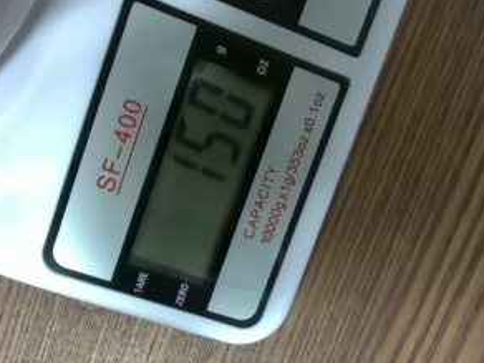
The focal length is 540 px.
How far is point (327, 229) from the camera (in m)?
0.152
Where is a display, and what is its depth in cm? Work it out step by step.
Position in the image: (199, 188)
Edge pixels: (169, 274), (237, 75)
Apparent size = sqrt((237 - 169)^2 + (274 - 75)^2) = 210 px
Physical size ≈ 5.1 cm
Distance from the camera = focal length * physical size / apparent size = 540 * 5.1 / 210 = 13.1 cm
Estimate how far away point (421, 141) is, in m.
0.150
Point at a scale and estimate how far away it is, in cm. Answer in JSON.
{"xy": [121, 173], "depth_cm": 12.7}
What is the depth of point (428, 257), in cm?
15.5
